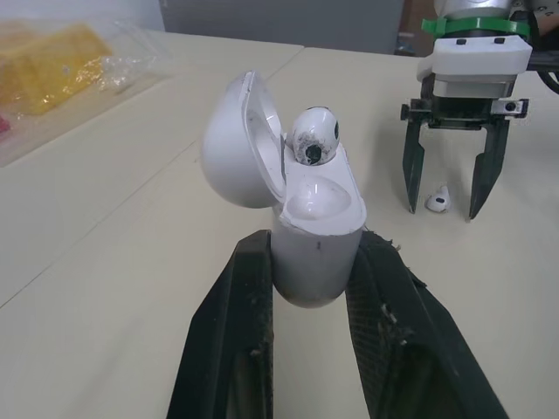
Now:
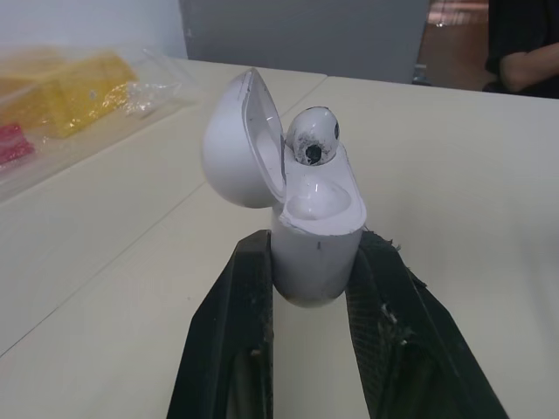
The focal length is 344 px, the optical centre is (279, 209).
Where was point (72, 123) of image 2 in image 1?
[45, 99]
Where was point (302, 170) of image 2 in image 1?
moved
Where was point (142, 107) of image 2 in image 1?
[117, 82]
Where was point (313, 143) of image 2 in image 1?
moved
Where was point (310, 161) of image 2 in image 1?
moved
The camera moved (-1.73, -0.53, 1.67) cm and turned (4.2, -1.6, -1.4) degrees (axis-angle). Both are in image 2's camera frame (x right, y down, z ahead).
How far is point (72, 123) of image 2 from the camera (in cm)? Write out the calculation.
Match in image 1: (45, 99)
Lens distortion: small
With the camera's turn undone = (45, 99) rotated by (-4.2, 1.6, 1.4) degrees = (66, 123)
Shift in x = 66 - 72 = -6 px, too small to triangulate
Estimated depth: about 39.0 cm
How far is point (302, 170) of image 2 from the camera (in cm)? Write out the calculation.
Match in image 1: it moved, so can't triangulate
Estimated depth: about 7.6 cm
